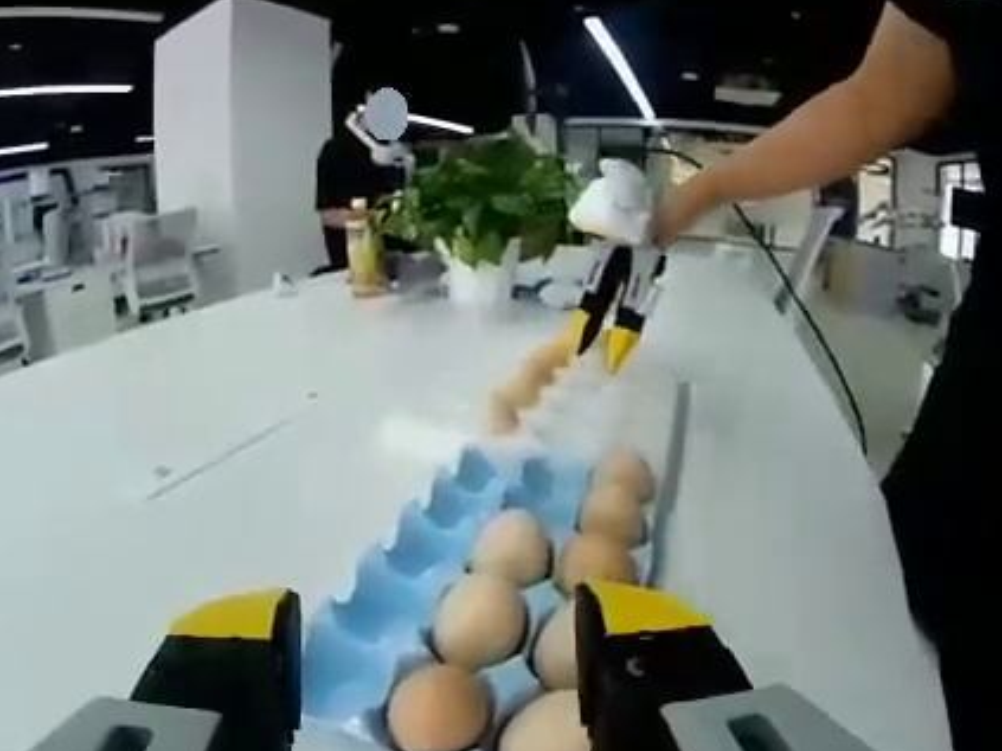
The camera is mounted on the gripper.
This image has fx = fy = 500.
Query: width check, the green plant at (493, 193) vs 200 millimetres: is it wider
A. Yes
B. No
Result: A. Yes
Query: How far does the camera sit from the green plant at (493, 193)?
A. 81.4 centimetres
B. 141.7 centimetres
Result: A. 81.4 centimetres
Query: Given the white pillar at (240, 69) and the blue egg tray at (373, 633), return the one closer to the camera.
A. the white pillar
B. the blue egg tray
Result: B. the blue egg tray
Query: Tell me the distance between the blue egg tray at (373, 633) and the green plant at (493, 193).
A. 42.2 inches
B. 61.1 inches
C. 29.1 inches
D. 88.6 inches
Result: C. 29.1 inches
